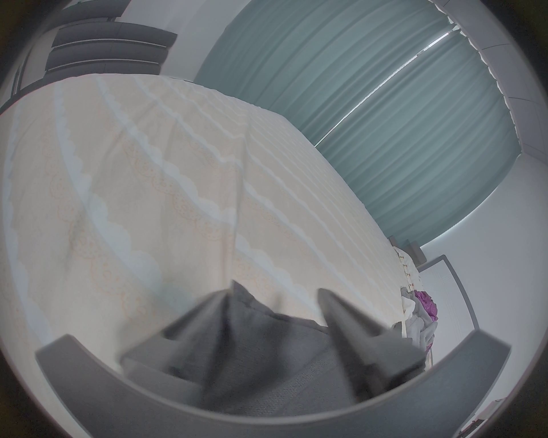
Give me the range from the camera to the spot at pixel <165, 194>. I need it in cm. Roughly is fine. 11 cm.
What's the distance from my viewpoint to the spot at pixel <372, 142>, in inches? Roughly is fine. 43 in.
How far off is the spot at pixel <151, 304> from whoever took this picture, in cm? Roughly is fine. 6 cm.
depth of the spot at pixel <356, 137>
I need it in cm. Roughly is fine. 111 cm.
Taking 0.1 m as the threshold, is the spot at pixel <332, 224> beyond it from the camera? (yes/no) Yes.
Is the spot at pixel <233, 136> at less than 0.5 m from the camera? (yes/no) Yes.
